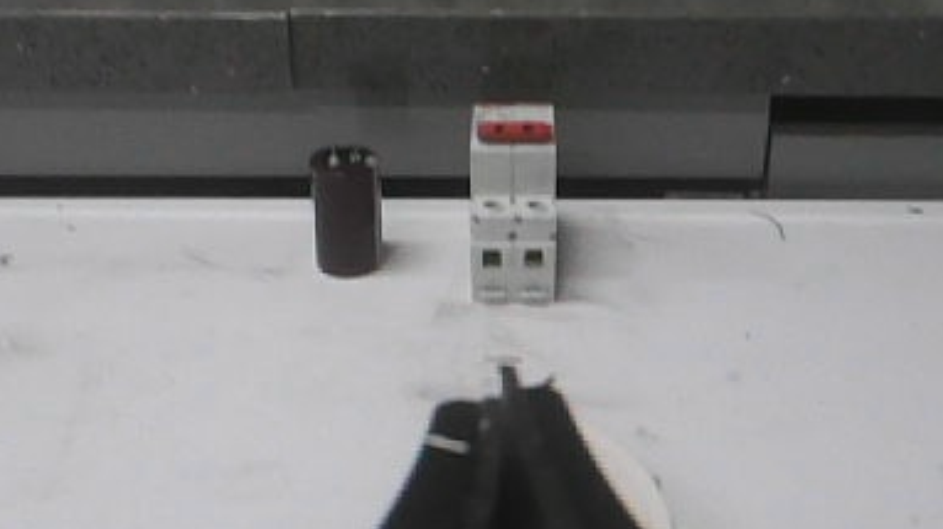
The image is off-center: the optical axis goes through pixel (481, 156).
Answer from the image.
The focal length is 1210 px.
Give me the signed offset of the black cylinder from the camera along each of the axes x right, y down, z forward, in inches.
-2.3, 0.3, 20.1
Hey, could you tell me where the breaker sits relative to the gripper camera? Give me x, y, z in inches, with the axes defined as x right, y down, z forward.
0.5, -0.4, 19.5
